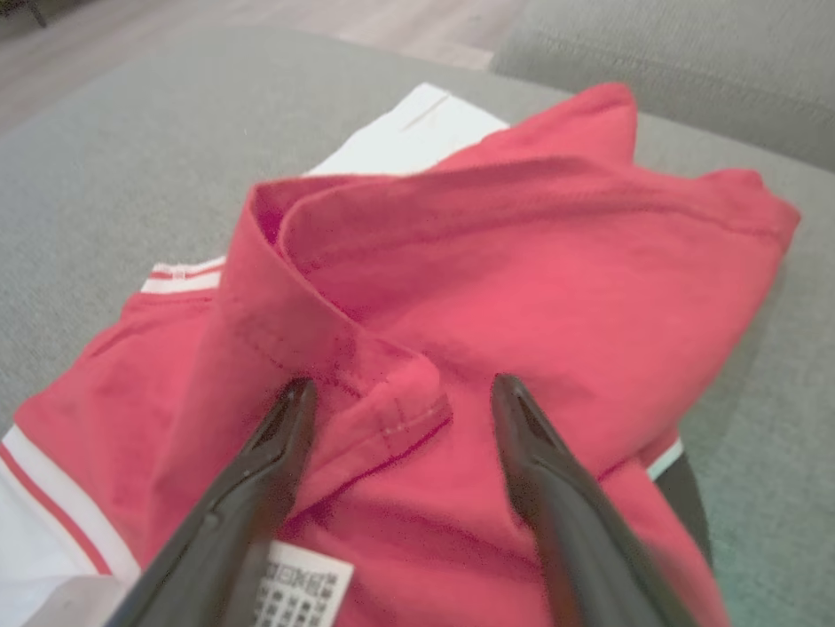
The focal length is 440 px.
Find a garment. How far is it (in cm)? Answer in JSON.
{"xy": [568, 269], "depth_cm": 12.7}
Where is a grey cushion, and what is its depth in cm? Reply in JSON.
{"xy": [824, 78], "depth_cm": 30.5}
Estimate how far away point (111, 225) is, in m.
0.223
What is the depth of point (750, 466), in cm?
12.7
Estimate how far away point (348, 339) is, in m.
0.106
